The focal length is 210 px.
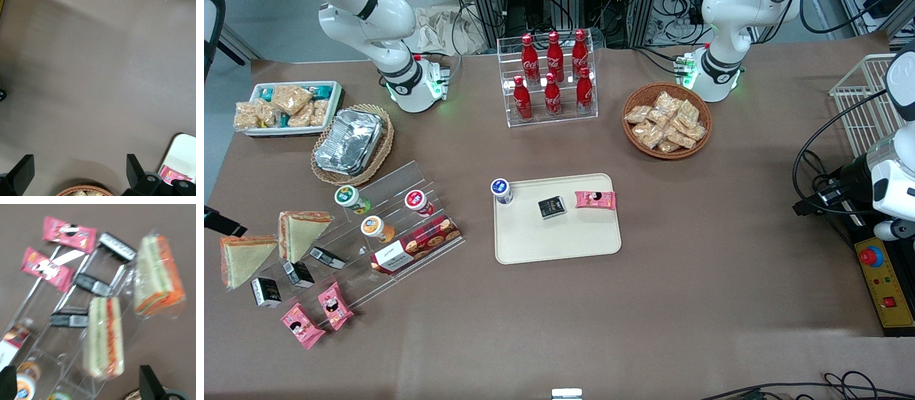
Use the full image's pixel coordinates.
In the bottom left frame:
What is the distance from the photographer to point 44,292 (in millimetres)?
539

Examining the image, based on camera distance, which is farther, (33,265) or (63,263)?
(63,263)

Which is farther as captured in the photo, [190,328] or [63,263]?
[190,328]

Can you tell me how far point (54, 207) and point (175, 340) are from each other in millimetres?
476

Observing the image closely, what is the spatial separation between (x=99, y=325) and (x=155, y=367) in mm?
299

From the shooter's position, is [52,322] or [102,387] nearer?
[52,322]

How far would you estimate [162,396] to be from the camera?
10.2 cm

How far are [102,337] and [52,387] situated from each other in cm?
30.2

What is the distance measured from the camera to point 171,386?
1.915ft

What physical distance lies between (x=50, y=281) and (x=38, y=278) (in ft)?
0.25

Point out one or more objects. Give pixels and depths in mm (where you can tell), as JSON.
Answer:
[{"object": "orange-lidded cup", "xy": [25, 385], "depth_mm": 384}, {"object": "red cookie box", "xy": [4, 352], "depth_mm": 435}, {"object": "sandwich", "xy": [104, 336], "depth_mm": 343}, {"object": "clear acrylic rack", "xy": [53, 344]}]

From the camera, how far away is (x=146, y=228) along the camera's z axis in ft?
1.79

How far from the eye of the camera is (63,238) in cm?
47.0

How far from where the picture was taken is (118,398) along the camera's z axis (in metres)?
0.57

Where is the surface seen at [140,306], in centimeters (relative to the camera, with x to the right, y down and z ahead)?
(7.5, 0.8, 37.0)

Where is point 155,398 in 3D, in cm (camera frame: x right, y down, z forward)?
(2.8, 4.8, 10.5)

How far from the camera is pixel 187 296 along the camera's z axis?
1.861 ft

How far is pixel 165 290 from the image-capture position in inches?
12.57
